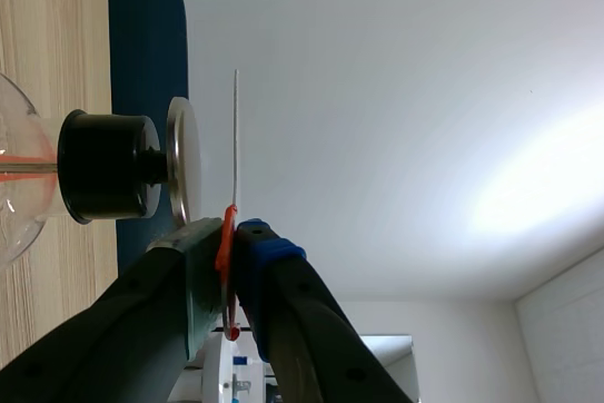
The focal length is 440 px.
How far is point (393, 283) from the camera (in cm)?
237.3
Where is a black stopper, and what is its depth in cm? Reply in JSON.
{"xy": [108, 166], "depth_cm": 13.7}
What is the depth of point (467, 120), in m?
1.268
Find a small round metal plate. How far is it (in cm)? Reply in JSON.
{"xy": [182, 135], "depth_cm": 13.6}
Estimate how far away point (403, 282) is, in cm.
235.6
